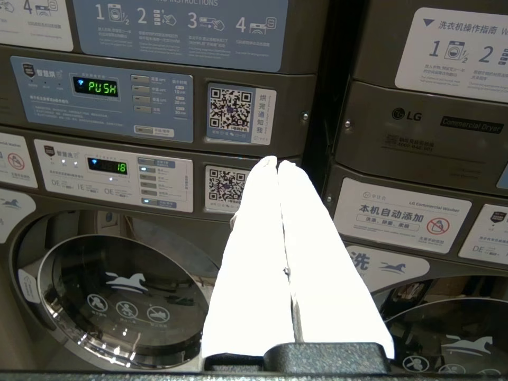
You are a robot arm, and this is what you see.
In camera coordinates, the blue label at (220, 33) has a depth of 0.461 metres.
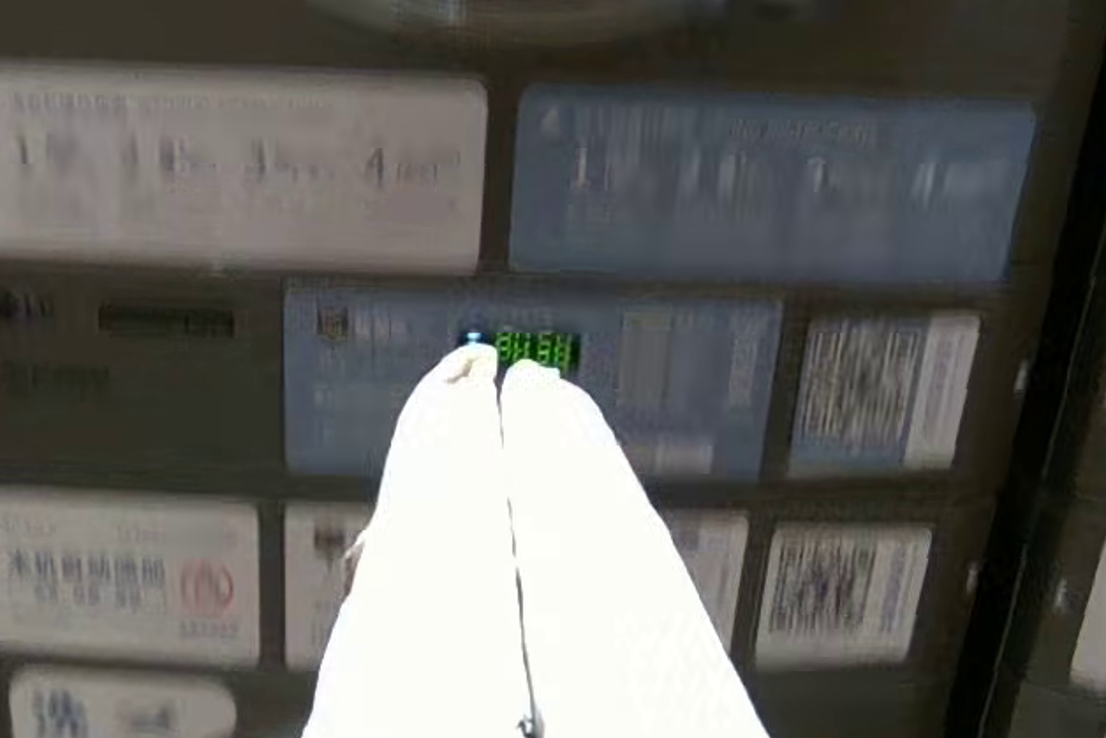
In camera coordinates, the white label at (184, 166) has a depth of 0.622 metres.
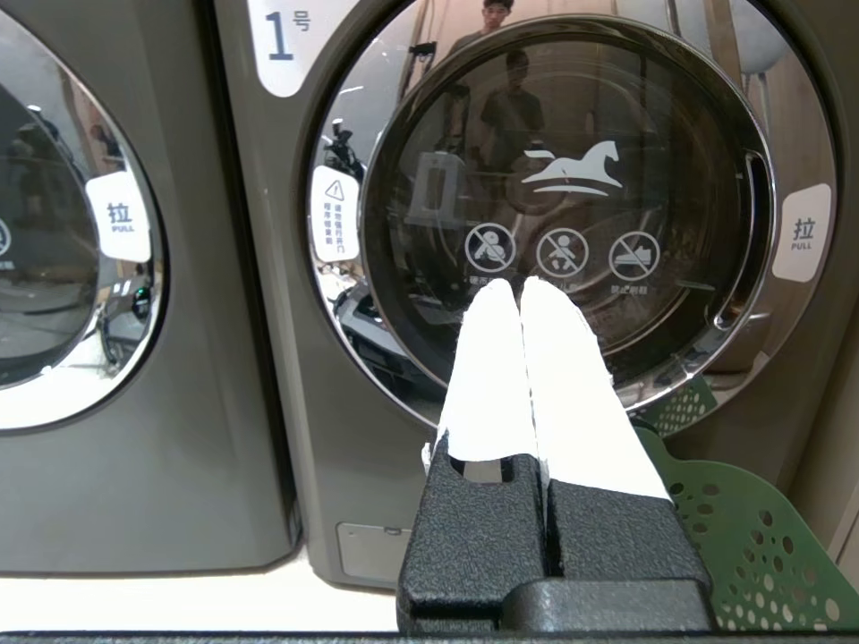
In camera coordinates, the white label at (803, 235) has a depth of 0.582 metres.
